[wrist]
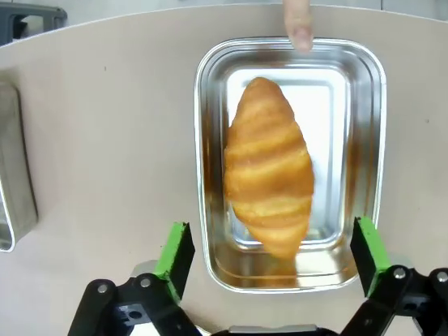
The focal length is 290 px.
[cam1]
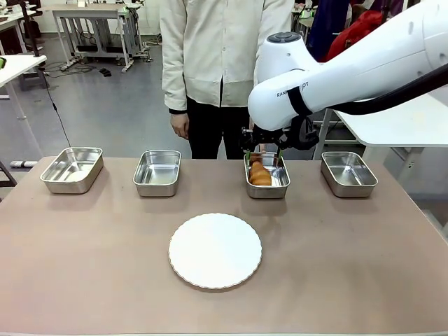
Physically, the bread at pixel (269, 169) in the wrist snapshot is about 5.1 inches in length.
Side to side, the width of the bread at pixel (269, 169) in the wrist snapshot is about 2.5 inches.
